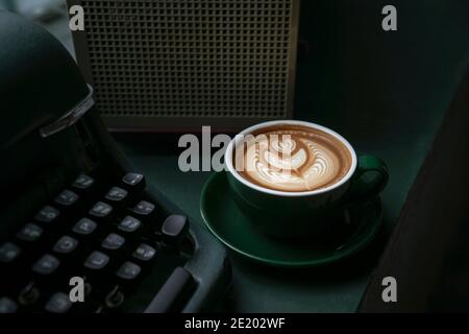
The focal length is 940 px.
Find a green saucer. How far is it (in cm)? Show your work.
Pixel: (286, 249)
Edges: (204, 220), (369, 241)
Size in the image = sqrt((369 - 204)**2 + (241 - 220)**2) = 166 px
True size ~ 13.9 cm
Depth = focal length * true size / size in the image = 940 * 13.9 / 166 = 78.7 cm
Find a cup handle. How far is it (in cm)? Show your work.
Pixel: (368, 179)
Edges: (354, 200), (379, 159)
Size in the image = sqrt((379 - 354)**2 + (200 - 159)**2) = 48 px
True size ~ 4.1 cm
Depth = focal length * true size / size in the image = 940 * 4.1 / 48 = 80.3 cm
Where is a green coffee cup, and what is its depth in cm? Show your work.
Pixel: (304, 201)
Edges: (236, 197), (386, 183)
Size in the image = sqrt((386 - 236)**2 + (197 - 183)**2) = 151 px
True size ~ 12.2 cm
Depth = focal length * true size / size in the image = 940 * 12.2 / 151 = 75.9 cm
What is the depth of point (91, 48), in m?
0.825
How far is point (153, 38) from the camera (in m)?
0.820
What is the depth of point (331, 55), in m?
0.973
